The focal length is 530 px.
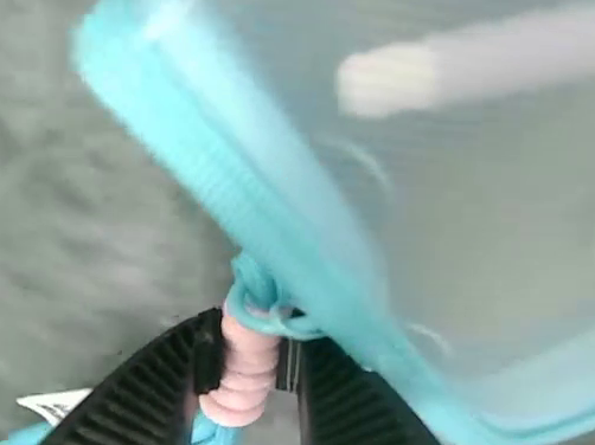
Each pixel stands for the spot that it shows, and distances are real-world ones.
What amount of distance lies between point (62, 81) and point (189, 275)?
0.053 metres

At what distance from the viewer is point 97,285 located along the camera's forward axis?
0.443ft

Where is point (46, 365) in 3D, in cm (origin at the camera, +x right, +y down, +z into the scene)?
(-7.0, 4.0, 14.6)

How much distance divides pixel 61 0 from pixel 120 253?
0.188ft

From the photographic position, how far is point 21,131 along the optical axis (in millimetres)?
117

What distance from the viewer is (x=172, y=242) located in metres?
0.130

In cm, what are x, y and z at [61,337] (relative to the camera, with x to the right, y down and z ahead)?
(-6.4, 3.1, 14.2)

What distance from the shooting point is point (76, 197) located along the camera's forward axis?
12.4 cm

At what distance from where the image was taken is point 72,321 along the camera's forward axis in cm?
14.0

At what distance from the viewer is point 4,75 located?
11.1cm

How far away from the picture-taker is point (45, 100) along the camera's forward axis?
0.374ft

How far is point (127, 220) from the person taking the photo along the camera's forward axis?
12.7 cm

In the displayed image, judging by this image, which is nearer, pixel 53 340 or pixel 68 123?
pixel 68 123

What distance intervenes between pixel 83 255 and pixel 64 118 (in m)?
0.034

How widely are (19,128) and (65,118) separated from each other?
1.1cm
